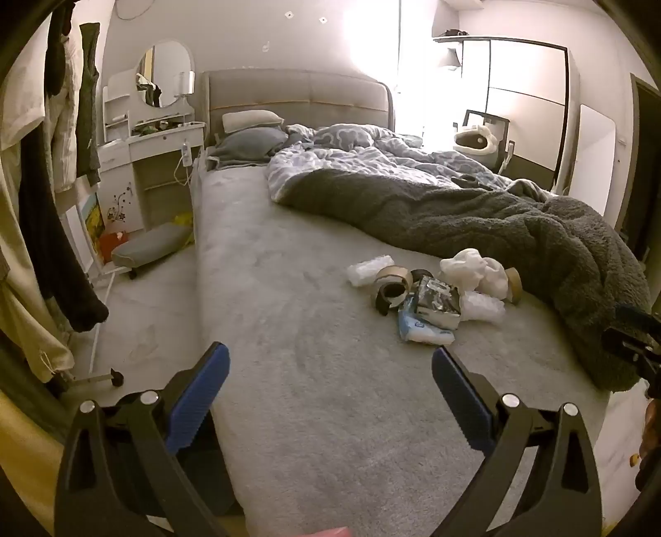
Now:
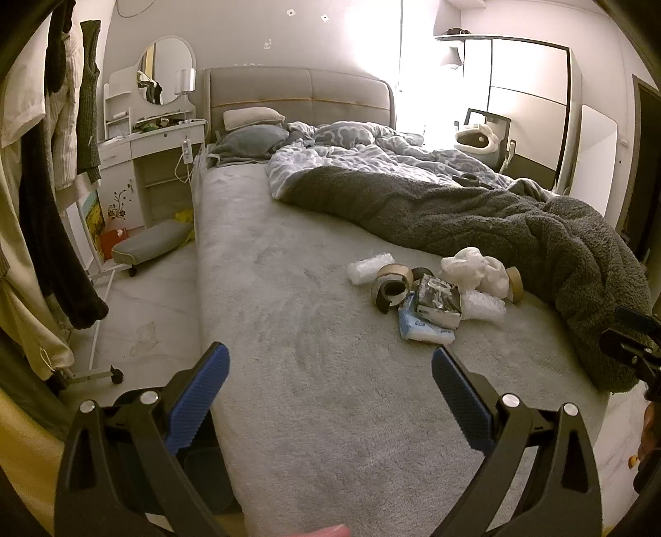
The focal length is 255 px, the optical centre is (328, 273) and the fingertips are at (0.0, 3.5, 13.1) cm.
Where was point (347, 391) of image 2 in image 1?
[346, 393]
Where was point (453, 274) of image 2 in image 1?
[452, 276]
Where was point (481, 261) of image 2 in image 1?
[480, 262]
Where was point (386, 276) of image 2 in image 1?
[385, 278]
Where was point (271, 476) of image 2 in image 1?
[271, 478]
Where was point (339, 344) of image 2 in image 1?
[338, 346]
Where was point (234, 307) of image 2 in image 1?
[232, 310]
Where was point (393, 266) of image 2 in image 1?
[392, 268]
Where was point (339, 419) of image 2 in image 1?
[338, 420]
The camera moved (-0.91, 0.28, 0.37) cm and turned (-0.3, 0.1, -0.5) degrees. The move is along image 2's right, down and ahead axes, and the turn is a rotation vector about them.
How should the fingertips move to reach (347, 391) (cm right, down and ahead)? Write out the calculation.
In image 1: (346, 393)
Lens distortion: small
Without the rotation = (346, 393) rotated by (0.3, -0.1, 0.5) degrees = (344, 392)
Shift in x = 344 − 347 = -3 px, too small to triangulate
Depth by eye ≈ 20.3 cm
Right of the camera ≈ 1.6 cm
Down from the camera ≈ 10.3 cm
Offset = (right, down, depth) − fingertips = (1.6, 10.3, 20.3) − (0.0, 3.5, 13.1) = (1.6, 6.8, 7.2) cm
If I closed now, would that point be between the fingertips? no
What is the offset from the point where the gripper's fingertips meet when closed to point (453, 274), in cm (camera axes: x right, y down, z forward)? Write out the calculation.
In image 1: (452, 276)
Lens distortion: small
Without the rotation = (452, 276) rotated by (0.3, -0.1, 0.5) degrees = (451, 276)
Shift in x = 451 − 453 = -2 px, too small to triangulate
Depth by eye ≈ 30.2 cm
Right of the camera ≈ 16.3 cm
Down from the camera ≈ 0.2 cm
Offset = (right, down, depth) − fingertips = (16.3, 0.2, 30.2) − (0.0, 3.5, 13.1) = (16.3, -3.3, 17.1) cm
If I closed now, would that point be between the fingertips? no
